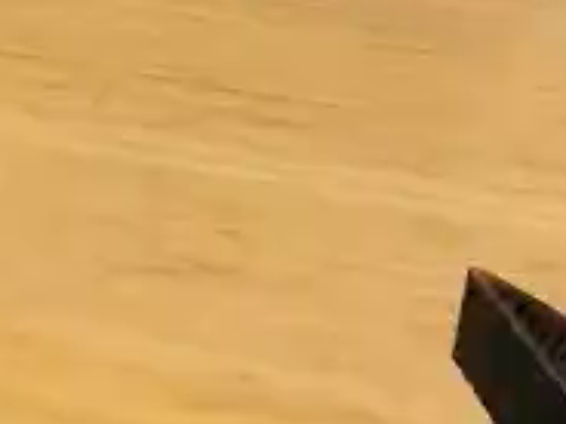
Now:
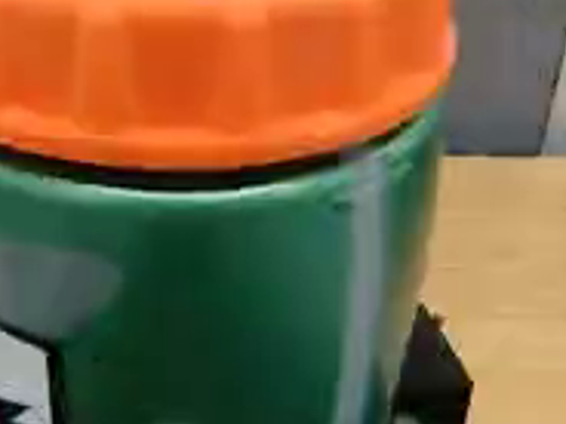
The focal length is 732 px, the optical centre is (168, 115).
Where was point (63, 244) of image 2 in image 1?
moved
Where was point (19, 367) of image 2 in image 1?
moved
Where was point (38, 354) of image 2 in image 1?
moved
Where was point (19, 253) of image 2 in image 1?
moved
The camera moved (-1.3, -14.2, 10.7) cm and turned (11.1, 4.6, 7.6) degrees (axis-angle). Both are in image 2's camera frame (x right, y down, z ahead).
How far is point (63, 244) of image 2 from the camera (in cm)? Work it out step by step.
Match in image 1: it moved, so can't triangulate
Depth by eye ~ 7.5 cm
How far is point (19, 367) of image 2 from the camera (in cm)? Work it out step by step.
Match in image 1: it moved, so can't triangulate
Depth by eye ~ 8.3 cm
